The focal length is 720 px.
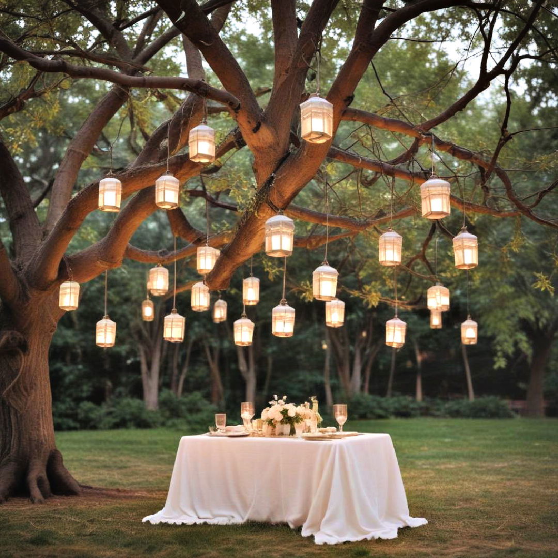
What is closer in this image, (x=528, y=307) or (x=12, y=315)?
(x=12, y=315)

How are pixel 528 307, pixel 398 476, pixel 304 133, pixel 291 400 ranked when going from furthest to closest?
1. pixel 291 400
2. pixel 528 307
3. pixel 398 476
4. pixel 304 133

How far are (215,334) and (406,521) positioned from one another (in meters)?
19.8

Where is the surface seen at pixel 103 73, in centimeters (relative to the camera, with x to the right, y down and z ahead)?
(-143, -167, 586)

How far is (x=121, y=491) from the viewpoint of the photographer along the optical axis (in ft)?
30.6

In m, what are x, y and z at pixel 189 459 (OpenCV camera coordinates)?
(-0.88, 1.77, 7.06)

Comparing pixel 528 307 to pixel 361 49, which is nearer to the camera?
pixel 361 49

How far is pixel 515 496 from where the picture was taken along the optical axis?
8688 mm

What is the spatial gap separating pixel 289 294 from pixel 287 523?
16373 millimetres

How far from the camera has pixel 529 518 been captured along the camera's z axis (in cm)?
723

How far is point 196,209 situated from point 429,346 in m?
14.0

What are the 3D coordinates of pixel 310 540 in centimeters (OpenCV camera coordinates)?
(27, 223, 612)

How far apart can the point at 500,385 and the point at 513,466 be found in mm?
19996

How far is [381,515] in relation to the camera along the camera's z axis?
6520 mm

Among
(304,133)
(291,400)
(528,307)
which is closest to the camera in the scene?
(304,133)

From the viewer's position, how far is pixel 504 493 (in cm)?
889

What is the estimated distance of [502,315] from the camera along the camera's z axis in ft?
61.4

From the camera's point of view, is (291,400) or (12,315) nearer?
(12,315)

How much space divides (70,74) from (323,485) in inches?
159

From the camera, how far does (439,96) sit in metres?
13.6

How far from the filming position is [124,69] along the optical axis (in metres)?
8.54

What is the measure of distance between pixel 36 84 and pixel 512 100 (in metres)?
9.93

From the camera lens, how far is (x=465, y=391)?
102 feet
